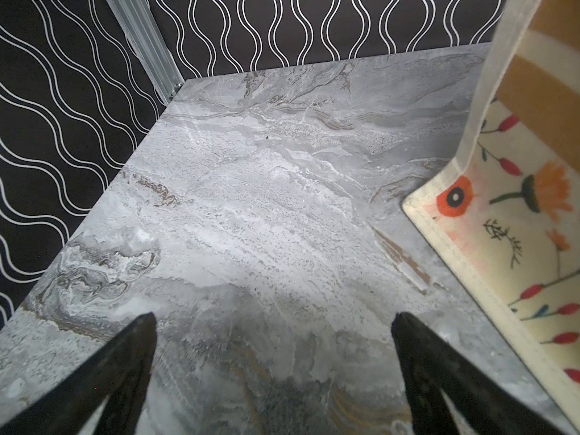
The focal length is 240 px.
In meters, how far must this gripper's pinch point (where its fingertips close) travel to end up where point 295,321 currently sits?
0.062

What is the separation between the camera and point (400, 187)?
20.2 cm

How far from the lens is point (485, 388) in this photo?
66 mm

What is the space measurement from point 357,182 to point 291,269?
0.092 m

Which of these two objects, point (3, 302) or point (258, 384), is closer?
point (258, 384)

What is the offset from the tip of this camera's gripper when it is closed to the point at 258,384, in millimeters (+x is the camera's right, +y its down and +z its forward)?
(-12, 41, 44)

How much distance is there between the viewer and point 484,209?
14.1 cm

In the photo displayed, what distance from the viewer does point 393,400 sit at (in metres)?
0.130

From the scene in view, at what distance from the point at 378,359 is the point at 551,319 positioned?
84 millimetres

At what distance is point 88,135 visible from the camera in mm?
303

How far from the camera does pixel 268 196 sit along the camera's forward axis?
0.716 ft

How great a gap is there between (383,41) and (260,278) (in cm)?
37.6

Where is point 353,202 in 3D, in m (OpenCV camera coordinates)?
(0.050, -0.012, 0.201)

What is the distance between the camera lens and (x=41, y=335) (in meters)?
0.172

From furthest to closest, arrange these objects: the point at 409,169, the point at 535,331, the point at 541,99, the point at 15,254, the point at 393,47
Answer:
1. the point at 393,47
2. the point at 15,254
3. the point at 409,169
4. the point at 535,331
5. the point at 541,99

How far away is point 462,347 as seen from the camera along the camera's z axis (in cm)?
13.8

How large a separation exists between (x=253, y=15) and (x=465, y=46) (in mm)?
293

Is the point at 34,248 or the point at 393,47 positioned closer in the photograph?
the point at 34,248

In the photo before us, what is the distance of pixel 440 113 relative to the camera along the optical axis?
246mm

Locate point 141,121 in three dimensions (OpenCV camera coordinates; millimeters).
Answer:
(-251, -152, 390)

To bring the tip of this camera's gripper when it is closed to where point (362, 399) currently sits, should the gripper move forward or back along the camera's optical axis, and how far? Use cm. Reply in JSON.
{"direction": "forward", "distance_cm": 3.4}

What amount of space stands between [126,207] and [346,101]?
263mm

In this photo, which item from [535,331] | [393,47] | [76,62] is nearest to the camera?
[535,331]

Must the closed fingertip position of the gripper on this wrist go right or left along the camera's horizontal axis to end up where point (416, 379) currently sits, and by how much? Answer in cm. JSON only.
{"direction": "right", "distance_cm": 5.0}

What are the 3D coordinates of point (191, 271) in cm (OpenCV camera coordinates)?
(-7.6, 3.8, 18.6)

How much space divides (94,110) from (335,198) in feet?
1.125
